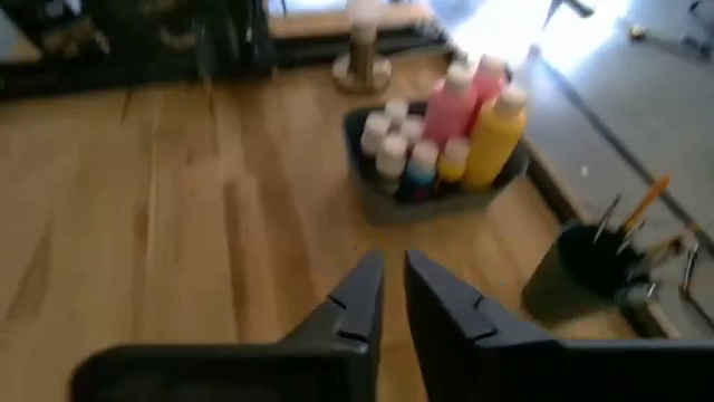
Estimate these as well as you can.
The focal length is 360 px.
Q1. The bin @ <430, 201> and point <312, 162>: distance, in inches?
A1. Around 7 in.

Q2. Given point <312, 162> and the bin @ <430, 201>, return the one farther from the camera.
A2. Point <312, 162>, by depth.

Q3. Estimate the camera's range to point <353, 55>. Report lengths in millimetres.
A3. Close to 568 mm.

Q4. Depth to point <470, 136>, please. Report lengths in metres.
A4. That's 0.41 m.

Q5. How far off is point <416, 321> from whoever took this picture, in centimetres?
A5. Estimated at 9 cm.

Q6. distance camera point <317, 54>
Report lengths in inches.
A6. It's 25 in away.

